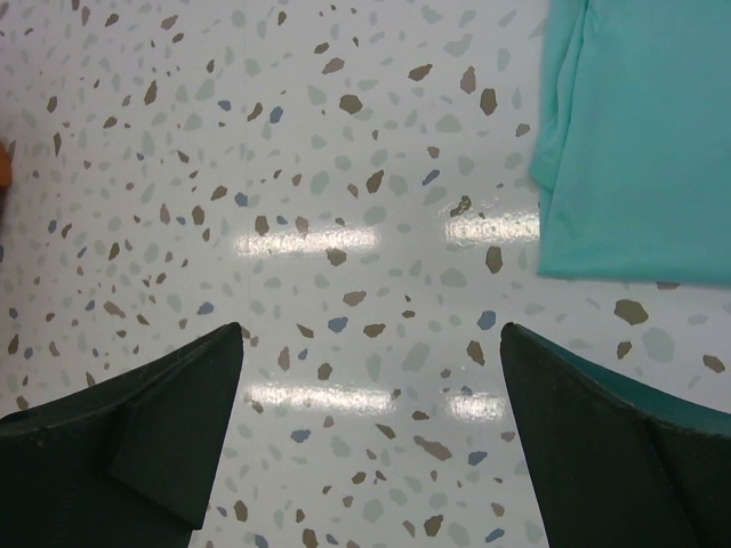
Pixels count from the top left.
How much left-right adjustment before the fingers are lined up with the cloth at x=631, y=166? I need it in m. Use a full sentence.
Laterally, the cloth at x=631, y=166 lies away from the gripper tips by 0.166 m right.
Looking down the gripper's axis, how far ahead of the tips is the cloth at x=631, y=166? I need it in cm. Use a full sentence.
To be level with the cloth at x=631, y=166, the gripper must still advance 15.8 cm.
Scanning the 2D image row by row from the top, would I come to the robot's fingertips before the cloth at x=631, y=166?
No.
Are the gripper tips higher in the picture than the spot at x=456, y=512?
Yes.
